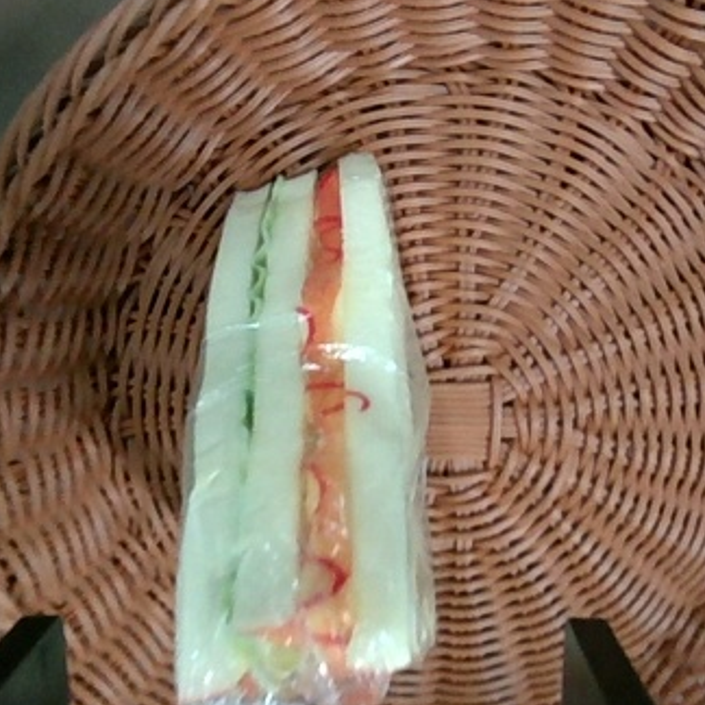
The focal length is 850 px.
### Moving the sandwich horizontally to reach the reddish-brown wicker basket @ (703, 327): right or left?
right

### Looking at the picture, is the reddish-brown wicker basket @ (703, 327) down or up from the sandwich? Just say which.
up

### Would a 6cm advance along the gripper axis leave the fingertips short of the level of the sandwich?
no

